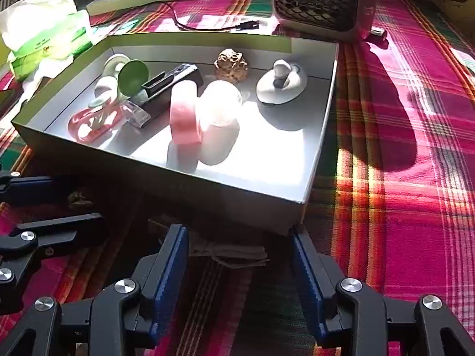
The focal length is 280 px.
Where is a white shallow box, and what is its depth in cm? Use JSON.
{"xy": [250, 173], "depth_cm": 16.6}
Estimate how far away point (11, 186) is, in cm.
13.1
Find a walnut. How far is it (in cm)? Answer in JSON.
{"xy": [230, 66], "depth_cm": 20.7}
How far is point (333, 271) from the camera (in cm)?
8.6
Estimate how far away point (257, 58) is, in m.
0.229
